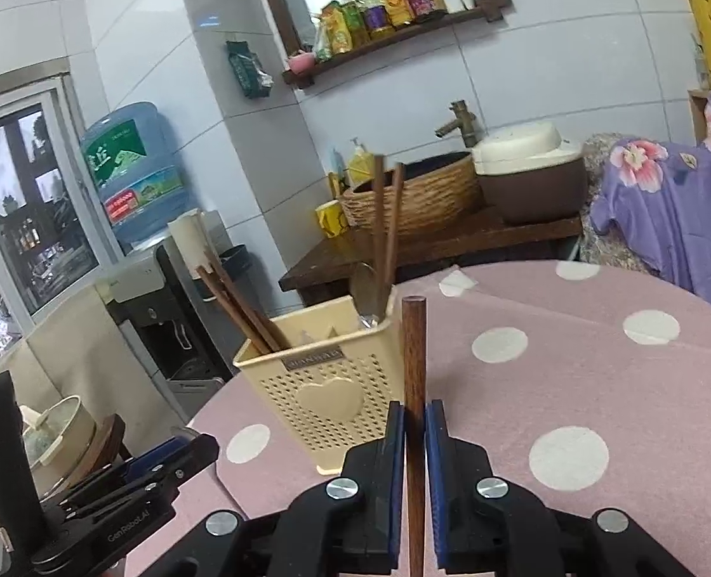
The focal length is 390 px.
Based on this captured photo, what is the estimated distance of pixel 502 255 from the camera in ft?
2.74

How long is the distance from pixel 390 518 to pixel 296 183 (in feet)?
4.07

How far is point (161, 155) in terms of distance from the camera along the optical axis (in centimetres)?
98.2

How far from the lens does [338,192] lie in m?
1.32

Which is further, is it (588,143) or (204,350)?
(204,350)

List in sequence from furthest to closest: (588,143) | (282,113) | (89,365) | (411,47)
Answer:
1. (282,113)
2. (411,47)
3. (89,365)
4. (588,143)

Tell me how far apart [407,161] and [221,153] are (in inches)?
23.60

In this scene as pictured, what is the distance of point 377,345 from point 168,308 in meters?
0.89

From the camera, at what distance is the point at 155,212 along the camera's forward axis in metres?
0.98

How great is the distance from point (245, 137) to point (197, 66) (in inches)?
10.72

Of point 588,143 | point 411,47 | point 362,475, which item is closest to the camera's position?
point 362,475

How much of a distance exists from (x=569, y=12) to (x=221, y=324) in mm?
1377

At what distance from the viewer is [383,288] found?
0.946 feet

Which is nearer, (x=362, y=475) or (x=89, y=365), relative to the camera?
(x=362, y=475)

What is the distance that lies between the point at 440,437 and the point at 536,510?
36 millimetres

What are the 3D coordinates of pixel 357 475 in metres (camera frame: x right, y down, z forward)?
(-0.001, 0.045, 0.087)

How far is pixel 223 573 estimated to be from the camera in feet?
0.18

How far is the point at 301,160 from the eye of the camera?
49.92 inches

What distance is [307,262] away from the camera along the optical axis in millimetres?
1131

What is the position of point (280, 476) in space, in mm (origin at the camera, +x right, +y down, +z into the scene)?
(-89, 205, 393)

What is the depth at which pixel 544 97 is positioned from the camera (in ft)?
3.21

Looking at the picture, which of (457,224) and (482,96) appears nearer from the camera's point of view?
(457,224)

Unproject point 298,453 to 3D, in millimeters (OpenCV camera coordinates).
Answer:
(-70, 186, 417)
